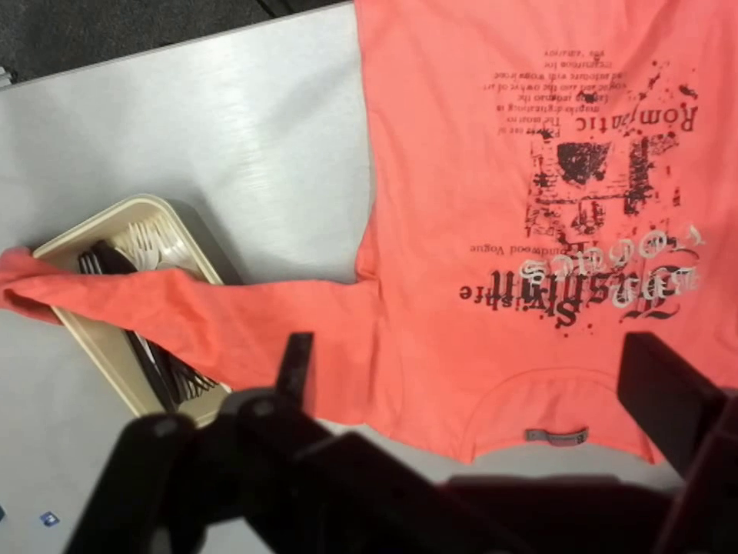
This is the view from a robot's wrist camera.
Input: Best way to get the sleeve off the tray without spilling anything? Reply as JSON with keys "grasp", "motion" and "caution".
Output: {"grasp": "pinch the sleeve near the cuff, on the part hanging past the tray", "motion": "lift straight up slowly, then move it over toward the shirt body", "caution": "don't drag it across the tray, the fabric could snag on the fork tines"}
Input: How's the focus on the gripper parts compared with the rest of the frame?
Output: Gripper is blurry, rest is reasonably clear
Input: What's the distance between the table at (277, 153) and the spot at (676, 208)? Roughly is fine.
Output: 354mm
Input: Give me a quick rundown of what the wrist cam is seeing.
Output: A coral-coloured long-sleeved shirt with black and white printed lettering is spread out on a light grey surface. One sleeve is draped across a cream plastic tray holding black and white forks and other utensils. Dark gripper parts show along the bottom of the frame.
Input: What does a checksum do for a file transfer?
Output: It lets the receiver check whether the data was corrupted or changed along the way.
